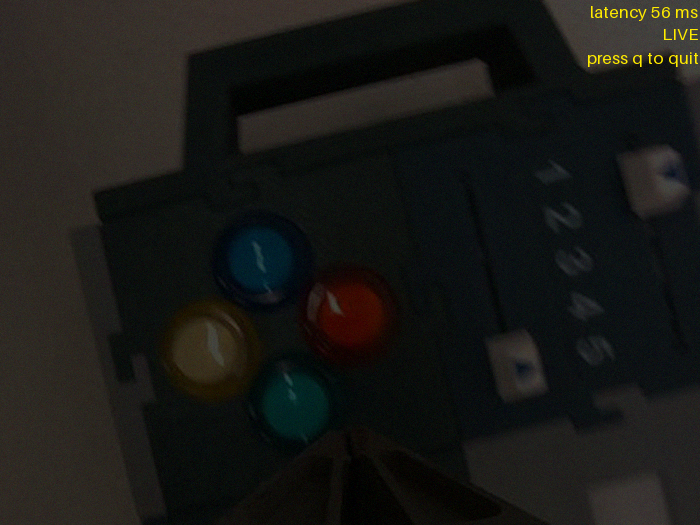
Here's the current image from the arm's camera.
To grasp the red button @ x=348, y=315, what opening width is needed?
1.2 in
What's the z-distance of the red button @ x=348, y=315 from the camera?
7.8 in
